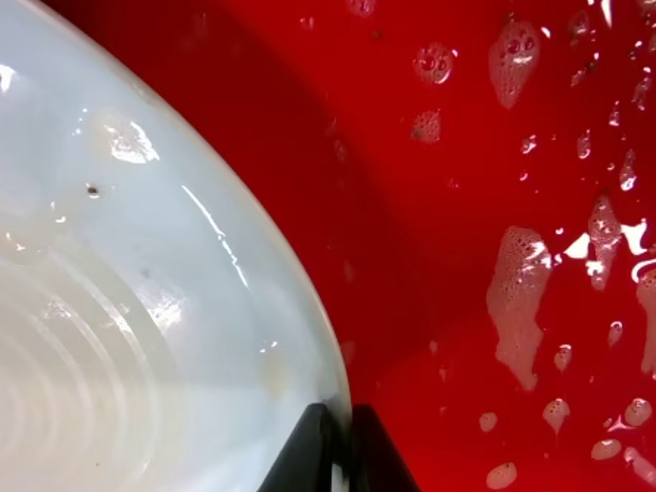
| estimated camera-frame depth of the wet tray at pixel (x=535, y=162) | 3.4 inches |
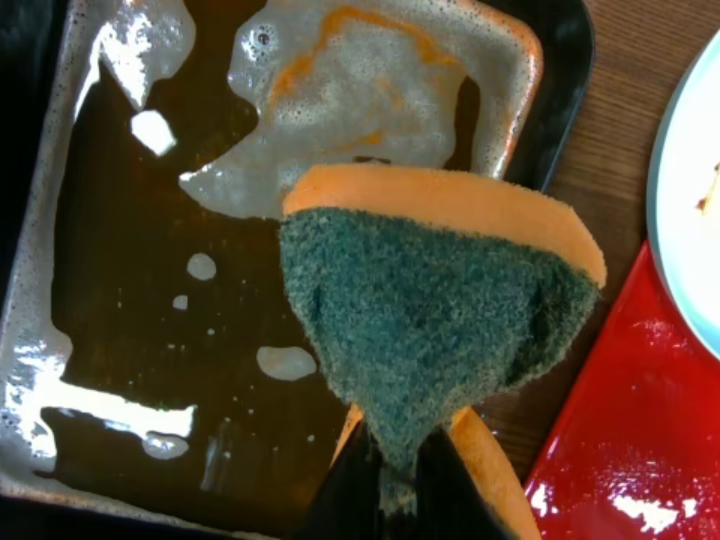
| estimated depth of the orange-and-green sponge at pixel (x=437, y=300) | 2.9 inches |
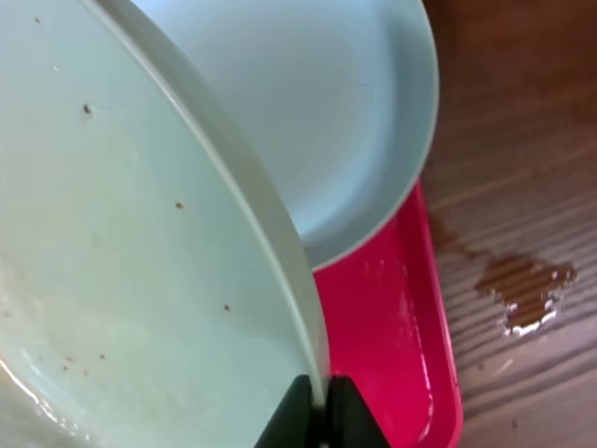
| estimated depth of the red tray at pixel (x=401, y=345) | 10.8 inches |
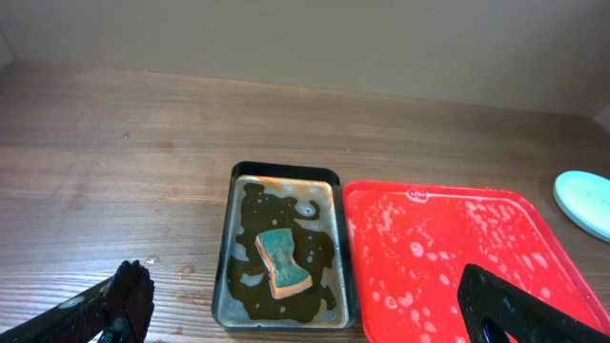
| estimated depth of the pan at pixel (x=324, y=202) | 21.3 inches |
